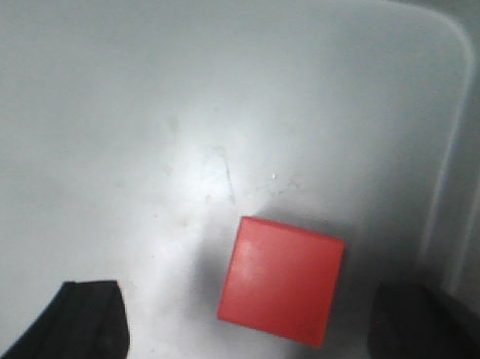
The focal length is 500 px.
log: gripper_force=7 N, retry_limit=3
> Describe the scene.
A red block sits on a scuffed grey surface with a raised, rounded edge on the right, like the inside of a tray or bin. Two dark gripper fingers show at the bottom corners, one on either side of the block.
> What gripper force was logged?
The logged gripper force was 7 N.
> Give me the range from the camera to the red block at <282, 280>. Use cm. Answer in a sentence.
It's 16.4 centimetres away.
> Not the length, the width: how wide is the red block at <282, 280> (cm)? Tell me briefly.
Approximately 3.5 centimetres.
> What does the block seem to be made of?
It looks like plastic or painted wood, though the blur makes it hard to be sure.
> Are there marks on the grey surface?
Yes, there are a few dark scratches and specks on it.
